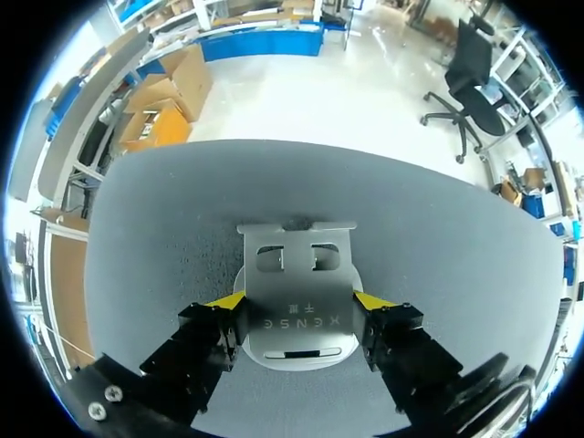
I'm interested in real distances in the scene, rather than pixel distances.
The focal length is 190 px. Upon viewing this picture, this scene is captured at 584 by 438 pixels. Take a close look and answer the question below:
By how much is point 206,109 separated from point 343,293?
145.0 centimetres

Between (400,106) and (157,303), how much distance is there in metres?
1.61

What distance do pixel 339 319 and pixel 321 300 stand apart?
0.01 m

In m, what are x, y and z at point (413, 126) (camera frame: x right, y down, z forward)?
(0.802, -0.702, 1.051)

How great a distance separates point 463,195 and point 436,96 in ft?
5.54

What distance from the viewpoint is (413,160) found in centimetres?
99.7

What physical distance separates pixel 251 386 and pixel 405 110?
1.60 m

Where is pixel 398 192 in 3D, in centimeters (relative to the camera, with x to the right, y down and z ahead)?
(7.9, -2.7, 13.9)

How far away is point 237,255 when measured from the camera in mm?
126

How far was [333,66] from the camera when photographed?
1.16 m

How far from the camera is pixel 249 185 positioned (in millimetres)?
136

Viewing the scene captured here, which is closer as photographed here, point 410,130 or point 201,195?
point 201,195

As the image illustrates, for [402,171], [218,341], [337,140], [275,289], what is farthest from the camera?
[337,140]

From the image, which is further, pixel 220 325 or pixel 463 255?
pixel 463 255

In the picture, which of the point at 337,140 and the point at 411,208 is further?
the point at 337,140

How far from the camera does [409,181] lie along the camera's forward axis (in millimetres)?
141

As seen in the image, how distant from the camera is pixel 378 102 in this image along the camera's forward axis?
107.9 centimetres

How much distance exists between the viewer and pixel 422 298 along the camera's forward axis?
122mm

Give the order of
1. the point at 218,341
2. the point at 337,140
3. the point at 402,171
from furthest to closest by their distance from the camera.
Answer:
the point at 337,140, the point at 402,171, the point at 218,341

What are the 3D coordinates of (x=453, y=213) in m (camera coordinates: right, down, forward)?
(0.143, -0.011, 0.137)

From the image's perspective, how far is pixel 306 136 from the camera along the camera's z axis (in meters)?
1.00

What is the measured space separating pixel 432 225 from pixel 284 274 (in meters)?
0.13

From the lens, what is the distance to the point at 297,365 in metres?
0.09
